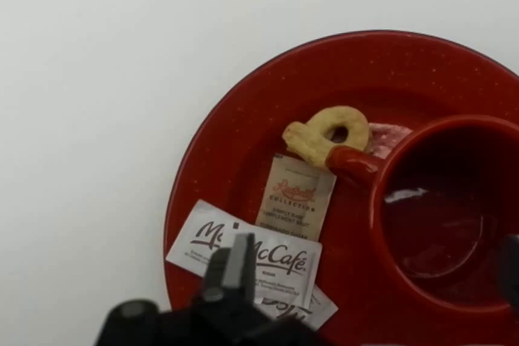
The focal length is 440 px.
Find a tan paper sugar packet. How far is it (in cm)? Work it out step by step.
Location: (296, 195)
Opposite edges: (286, 233), (305, 163)
Apparent span = √((305 − 286)² + (233 − 163)²) = 73 px
Physical span ≈ 4.6 cm
Depth = focal length × physical span ÷ apparent span = 440 × 4.6 ÷ 73 = 27.7 cm
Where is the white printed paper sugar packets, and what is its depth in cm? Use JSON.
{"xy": [282, 266], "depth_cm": 26.8}
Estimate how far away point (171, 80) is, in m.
0.297
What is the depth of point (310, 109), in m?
0.276
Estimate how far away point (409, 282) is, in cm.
18.8
